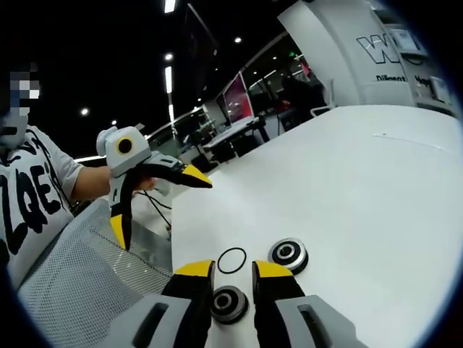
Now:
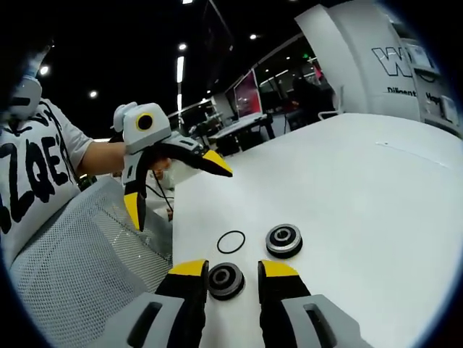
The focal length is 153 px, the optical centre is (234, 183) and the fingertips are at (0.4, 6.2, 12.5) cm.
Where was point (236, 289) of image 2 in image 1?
[239, 314]
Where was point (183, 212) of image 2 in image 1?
[180, 228]
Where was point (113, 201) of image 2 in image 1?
[107, 224]
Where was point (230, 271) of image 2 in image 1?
[232, 296]
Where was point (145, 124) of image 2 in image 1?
[125, 147]
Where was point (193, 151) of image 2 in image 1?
[173, 168]
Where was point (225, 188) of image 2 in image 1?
[223, 199]
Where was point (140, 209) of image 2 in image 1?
[126, 230]
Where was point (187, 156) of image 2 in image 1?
[169, 174]
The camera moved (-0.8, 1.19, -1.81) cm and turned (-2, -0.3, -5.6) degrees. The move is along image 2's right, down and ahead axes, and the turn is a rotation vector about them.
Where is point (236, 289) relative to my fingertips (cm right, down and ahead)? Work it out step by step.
Match in image 1: (239, 314)
Lens distortion: too large to triangulate
Estimated depth ≈ 12.6 cm
Right of the camera ≈ 0.2 cm
Down from the camera ≈ 10.5 cm
Offset = (right, down, depth) - fingertips = (0.2, 10.5, 12.6) - (0.4, 6.2, 12.5) = (-0.2, 4.3, 0.1) cm
Would closing now pinch that exact spot? no
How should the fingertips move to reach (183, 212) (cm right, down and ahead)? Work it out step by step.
Match in image 1: (180, 228)
Lens distortion: small
With the camera's turn undone = (180, 228) rotated by (2, 0.3, 5.6) degrees = (178, 217)
Shift in x = 178 - 183 = -5 px, too small to triangulate
Estimated depth ≈ 34.6 cm
Right of the camera ≈ -12.0 cm
Down from the camera ≈ 6.7 cm
Offset = (right, down, depth) - fingertips = (-12.0, 6.7, 34.6) - (0.4, 6.2, 12.5) = (-12.4, 0.5, 22.1) cm
Would closing now pinch that exact spot? no
